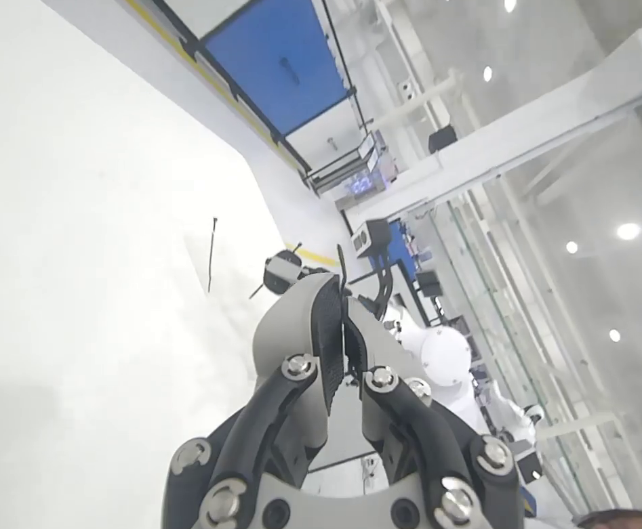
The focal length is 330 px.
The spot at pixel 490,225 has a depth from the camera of 16 ft.
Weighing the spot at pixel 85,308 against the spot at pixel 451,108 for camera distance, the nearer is the spot at pixel 85,308.
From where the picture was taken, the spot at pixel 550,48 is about 10 ft away.
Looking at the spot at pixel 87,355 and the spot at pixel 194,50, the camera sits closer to the spot at pixel 87,355.
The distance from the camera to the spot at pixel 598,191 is 10 ft.
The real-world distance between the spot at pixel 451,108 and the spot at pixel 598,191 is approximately 8 ft.
